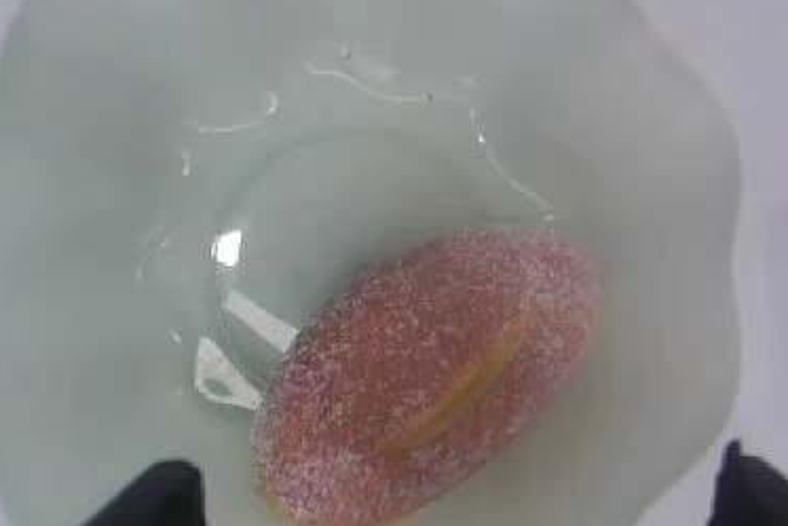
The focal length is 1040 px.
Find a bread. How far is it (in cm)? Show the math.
Position in the image: (423, 368)
Opposite edges: (279, 512), (556, 235)
Size in pixels = sqrt((556 - 279)**2 + (512 - 235)**2) = 392 px
True size ~ 11.1 cm
Depth = focal length * true size / size in pixels = 1040 * 11.1 / 392 = 29.4 cm
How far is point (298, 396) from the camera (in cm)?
27.6
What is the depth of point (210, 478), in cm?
30.9
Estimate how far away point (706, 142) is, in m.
0.287
